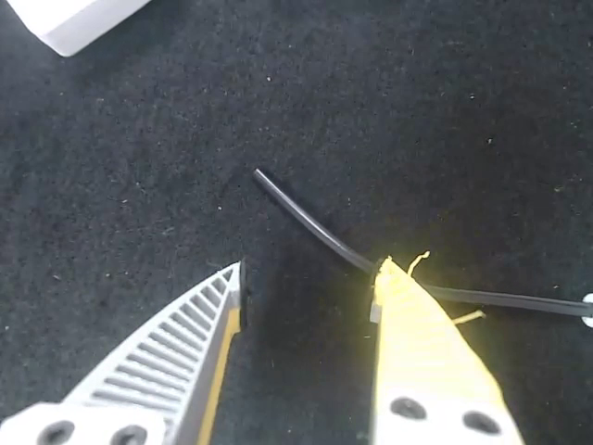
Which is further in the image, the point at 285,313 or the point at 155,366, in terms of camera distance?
the point at 285,313

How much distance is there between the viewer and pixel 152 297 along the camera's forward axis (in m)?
0.147

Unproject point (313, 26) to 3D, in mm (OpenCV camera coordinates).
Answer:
(10, -70, 157)

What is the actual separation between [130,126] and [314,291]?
8.8 centimetres

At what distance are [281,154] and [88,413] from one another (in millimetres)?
104

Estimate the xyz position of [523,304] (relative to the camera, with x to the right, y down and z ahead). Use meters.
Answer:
(0.087, 0.032, 0.154)

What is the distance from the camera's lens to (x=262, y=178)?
151 mm

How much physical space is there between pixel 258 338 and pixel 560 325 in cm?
11.0

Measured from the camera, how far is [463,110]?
158 millimetres

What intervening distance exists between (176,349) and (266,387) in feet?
0.212

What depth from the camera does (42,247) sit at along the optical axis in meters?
0.146

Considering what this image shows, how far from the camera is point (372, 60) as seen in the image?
0.157 m

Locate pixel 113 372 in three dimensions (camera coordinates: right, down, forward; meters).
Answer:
(-0.034, 0.031, 0.084)

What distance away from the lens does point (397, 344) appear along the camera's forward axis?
0.092m

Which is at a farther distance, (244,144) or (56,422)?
(244,144)

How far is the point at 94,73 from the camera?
0.497 ft

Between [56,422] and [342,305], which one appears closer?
[56,422]

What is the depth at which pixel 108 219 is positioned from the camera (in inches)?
5.82

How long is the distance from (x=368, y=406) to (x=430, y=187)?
3.19 inches

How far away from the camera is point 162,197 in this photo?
0.490 feet
